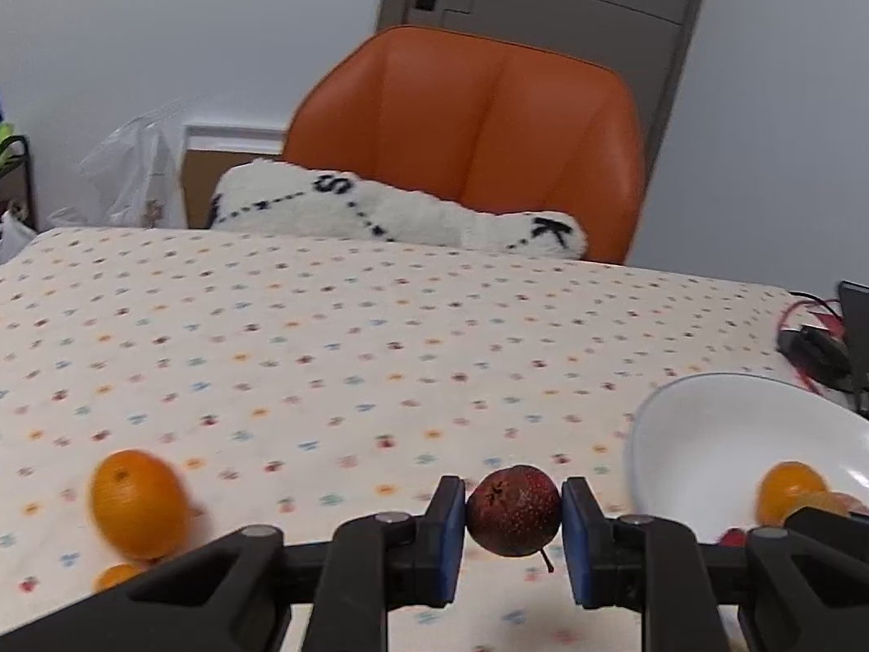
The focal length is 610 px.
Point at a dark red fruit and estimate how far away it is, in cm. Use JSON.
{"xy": [512, 515], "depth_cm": 14.3}
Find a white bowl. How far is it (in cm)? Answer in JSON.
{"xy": [703, 441], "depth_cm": 31.3}
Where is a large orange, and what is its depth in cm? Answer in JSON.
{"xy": [137, 496], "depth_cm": 18.3}
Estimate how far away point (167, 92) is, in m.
1.341
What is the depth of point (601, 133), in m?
0.725
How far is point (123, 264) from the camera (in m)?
0.367
